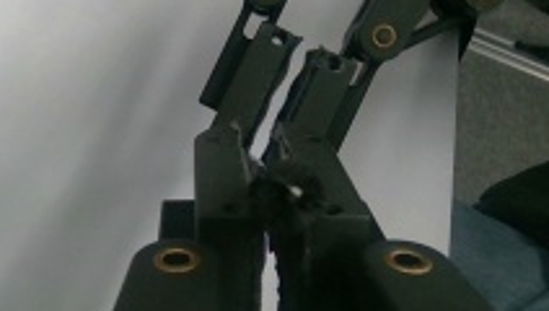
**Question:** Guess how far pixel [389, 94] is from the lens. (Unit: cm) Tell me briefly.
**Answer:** Pixel [389, 94] is at a depth of 28.7 centimetres.

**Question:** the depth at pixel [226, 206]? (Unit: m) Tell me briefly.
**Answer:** The distance between the lens and pixel [226, 206] is 0.085 metres.

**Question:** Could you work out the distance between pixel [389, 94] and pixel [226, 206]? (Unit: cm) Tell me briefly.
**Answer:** Taking depth into account, pixel [389, 94] and pixel [226, 206] are 21.5 centimetres apart.

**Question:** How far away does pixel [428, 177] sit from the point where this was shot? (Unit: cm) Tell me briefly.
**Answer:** The distance from the camera to pixel [428, 177] is 26.6 centimetres.

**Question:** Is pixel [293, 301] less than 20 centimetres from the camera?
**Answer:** Yes

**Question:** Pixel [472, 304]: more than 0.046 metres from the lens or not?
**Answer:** Yes

